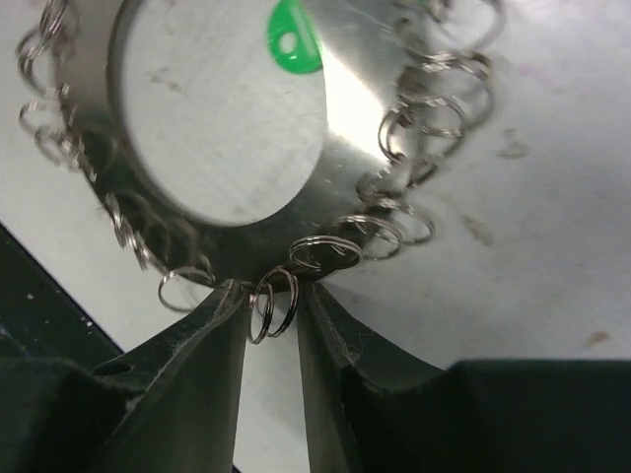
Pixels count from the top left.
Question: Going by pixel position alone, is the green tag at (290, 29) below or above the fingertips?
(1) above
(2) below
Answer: 1

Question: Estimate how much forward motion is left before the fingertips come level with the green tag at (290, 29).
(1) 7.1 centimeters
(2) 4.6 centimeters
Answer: 2

